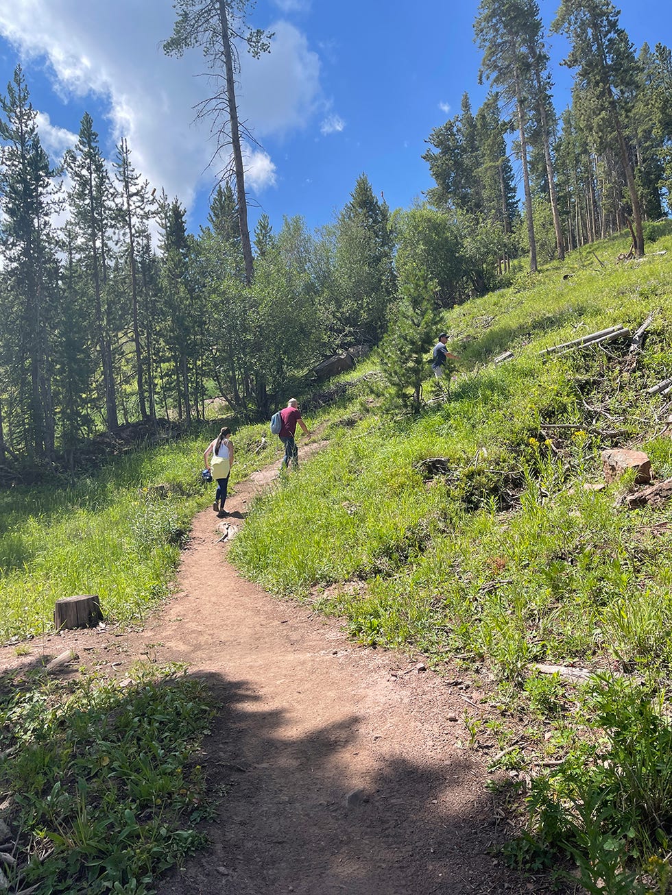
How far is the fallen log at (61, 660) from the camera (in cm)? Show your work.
Opposite edges: (46, 671), (76, 653)
Physical size ≈ 34.8 cm
Size in pixels = sqrt((76 - 46)^2 + (671 - 653)^2) = 35 px
Focal length ≈ 490 px
Distance from the camera = focal length * physical size / size in pixels = 490 * 34.8 / 35 = 487.2 cm
